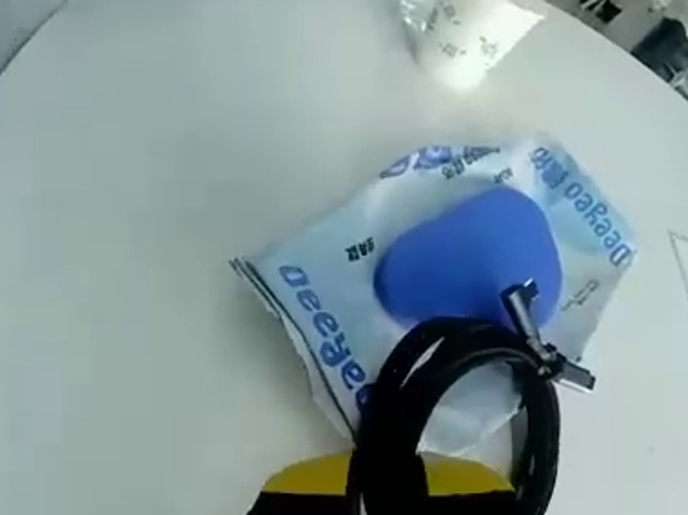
### Guess how far the white pouch at (325, 272) is from the lens. Give it in m. Number only.
0.149

### At what distance from the camera does the round white counter at (109, 280) appear, in m? Number only.
0.139

### how far is the round white counter at (109, 280) from the point at (104, 260) in real life
Give it in m. Number only.
0.010

### Estimate the distance between the camera and the point at (627, 4). Give it in m. Number only.
2.661

### From the camera, how far is the paper cup at (476, 31), in m? Number only.
0.202

### Check whether the point at (127, 149) lies at a greater depth than the point at (320, 102). Yes or no?
no

